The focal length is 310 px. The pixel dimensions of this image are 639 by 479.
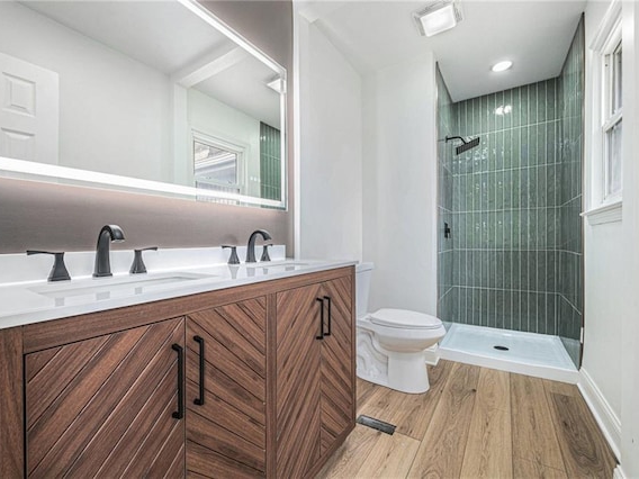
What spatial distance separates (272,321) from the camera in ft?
3.48

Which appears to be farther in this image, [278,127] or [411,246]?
[411,246]

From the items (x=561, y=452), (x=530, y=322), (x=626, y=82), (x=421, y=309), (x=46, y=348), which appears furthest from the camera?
(x=530, y=322)

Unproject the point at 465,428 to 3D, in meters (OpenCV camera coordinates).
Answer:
(0.76, 0.99, 1.67)

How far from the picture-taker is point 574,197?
2.44m

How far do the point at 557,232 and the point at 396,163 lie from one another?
1716 millimetres

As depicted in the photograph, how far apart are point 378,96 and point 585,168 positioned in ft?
5.37

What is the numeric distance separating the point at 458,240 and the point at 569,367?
5.01 feet

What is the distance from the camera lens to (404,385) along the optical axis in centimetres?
209

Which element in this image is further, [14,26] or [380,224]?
[380,224]

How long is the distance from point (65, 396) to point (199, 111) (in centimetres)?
130

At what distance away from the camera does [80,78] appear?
1.06 meters

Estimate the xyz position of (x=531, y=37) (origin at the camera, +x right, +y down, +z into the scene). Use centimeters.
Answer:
(158, -151, 241)

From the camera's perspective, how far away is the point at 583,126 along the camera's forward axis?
2175 mm

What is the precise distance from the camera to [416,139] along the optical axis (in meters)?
2.65

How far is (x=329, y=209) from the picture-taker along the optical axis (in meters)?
2.35

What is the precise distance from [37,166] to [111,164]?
223mm

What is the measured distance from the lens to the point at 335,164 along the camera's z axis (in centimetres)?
244

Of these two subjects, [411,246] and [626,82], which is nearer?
[626,82]

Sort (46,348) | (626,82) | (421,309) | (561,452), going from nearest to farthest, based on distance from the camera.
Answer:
(46,348)
(626,82)
(561,452)
(421,309)

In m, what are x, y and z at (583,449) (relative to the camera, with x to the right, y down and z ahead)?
(1.24, 0.99, 1.53)

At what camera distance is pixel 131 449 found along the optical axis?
0.66 meters

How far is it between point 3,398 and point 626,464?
191 centimetres
